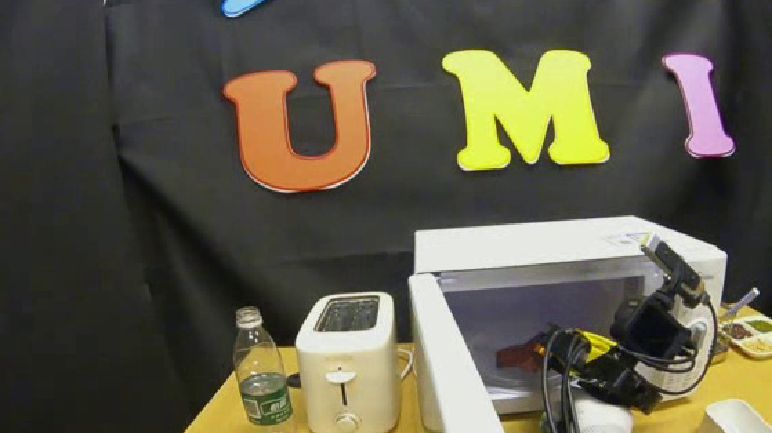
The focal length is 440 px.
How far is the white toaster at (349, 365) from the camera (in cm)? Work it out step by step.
Actual size ≈ 11.7 cm
Opposite edges: (299, 369), (396, 362)
Apparent size = √((396 - 299)² + (369 - 362)²) = 97 px
Distance = focal length × actual size / apparent size = 440 × 11.7 / 97 = 53.1 cm
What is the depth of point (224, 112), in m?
0.82
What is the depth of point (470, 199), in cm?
84.1
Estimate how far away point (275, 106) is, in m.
0.82
